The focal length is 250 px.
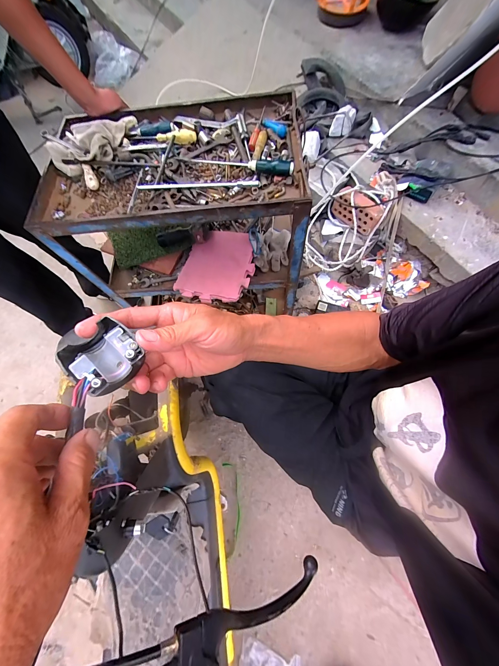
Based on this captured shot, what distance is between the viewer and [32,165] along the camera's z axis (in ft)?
2.18

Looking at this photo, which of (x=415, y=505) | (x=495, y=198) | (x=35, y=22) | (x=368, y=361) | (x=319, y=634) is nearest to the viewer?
(x=415, y=505)

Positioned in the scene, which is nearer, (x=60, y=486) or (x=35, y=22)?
(x=60, y=486)

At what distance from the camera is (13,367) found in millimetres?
1122

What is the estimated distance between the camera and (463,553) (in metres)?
0.20

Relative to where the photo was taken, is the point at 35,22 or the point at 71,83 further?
the point at 71,83

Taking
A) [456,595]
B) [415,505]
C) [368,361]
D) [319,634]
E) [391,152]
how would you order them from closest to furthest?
[456,595]
[415,505]
[368,361]
[319,634]
[391,152]

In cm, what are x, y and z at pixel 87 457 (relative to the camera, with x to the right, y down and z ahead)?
(-11.6, 8.9, 17.6)

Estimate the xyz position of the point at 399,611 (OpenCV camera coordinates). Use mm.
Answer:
(496, 919, 817)

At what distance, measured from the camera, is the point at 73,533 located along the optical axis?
0.14 metres

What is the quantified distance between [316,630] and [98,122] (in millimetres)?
1618

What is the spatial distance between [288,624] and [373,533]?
753 mm

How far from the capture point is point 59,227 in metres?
0.55

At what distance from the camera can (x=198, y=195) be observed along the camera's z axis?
0.58m

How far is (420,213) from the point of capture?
3.542 ft

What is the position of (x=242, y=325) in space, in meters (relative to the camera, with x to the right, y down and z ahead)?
(-0.007, -0.009, 0.278)

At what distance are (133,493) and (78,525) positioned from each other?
0.745 ft

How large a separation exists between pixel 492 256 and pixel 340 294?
583 mm

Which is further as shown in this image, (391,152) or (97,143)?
(391,152)

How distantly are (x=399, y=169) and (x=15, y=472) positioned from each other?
1533 mm

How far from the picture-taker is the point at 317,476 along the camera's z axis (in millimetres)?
463

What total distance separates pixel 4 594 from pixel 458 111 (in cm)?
184.0

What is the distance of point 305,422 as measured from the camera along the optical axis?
1.558 ft
